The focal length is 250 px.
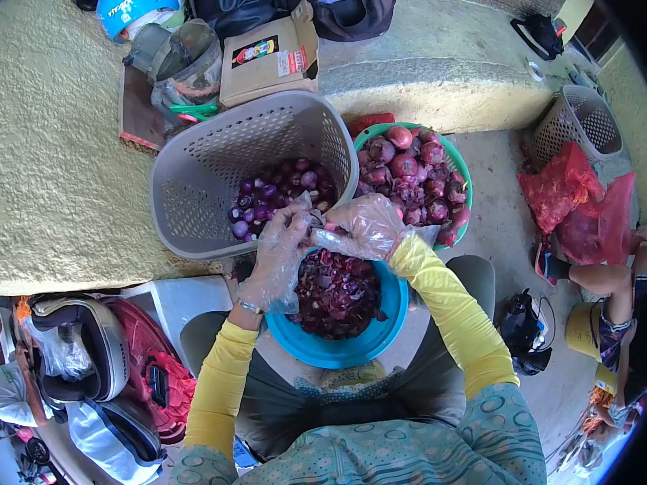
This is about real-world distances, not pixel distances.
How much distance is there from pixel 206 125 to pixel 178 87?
0.13 m

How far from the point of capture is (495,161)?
832 millimetres

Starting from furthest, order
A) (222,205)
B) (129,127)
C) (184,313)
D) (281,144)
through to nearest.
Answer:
(222,205)
(281,144)
(184,313)
(129,127)

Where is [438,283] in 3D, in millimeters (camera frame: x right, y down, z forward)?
(158, 56, 314)

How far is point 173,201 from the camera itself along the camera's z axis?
0.53m

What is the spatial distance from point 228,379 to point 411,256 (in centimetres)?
31.3

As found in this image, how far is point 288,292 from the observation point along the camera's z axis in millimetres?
328

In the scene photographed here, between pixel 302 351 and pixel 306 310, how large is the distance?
0.439 ft

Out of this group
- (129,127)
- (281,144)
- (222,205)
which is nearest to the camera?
(129,127)

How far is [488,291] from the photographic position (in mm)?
356

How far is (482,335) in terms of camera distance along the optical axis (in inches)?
10.80

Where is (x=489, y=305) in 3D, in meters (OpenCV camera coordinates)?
(0.284, 0.104, 0.348)

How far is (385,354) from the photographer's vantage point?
2.670 feet

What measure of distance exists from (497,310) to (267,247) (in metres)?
0.94

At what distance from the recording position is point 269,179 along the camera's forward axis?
813 millimetres

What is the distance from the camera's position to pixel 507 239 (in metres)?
0.81

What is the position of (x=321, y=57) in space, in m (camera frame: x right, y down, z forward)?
(0.008, -0.501, 0.542)

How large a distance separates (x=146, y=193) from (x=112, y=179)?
0.12 meters

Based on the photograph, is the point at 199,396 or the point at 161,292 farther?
the point at 161,292

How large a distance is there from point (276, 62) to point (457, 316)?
58.7cm

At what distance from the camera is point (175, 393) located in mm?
413

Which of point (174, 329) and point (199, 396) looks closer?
point (199, 396)
